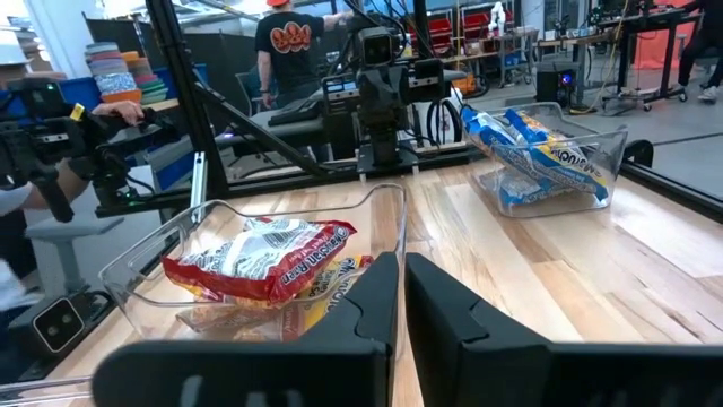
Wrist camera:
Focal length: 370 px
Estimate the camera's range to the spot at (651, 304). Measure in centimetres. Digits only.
31.4
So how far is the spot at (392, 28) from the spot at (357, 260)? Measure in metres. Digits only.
0.385
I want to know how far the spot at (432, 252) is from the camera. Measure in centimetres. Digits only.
44.7
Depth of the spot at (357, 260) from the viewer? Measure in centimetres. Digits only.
38.8
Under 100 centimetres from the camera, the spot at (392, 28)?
Yes.
